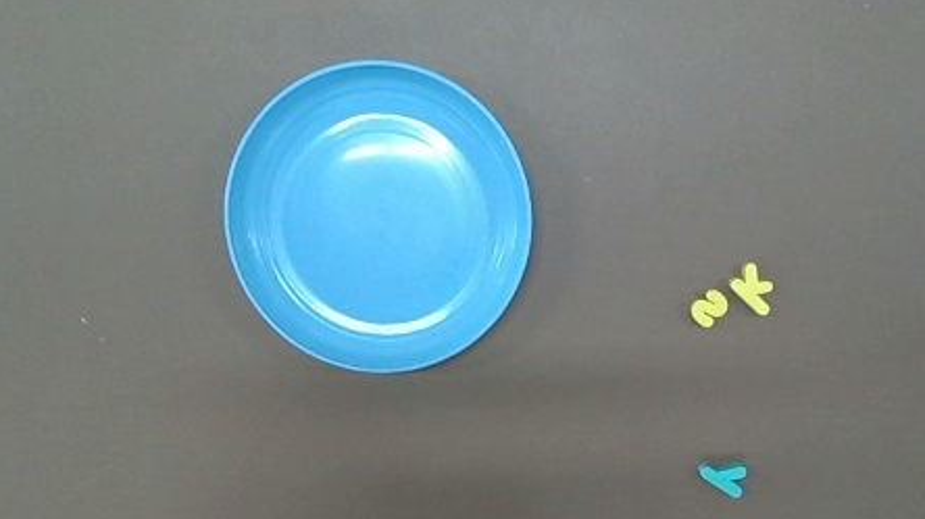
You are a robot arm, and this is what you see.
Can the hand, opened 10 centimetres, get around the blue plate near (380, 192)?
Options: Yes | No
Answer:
No
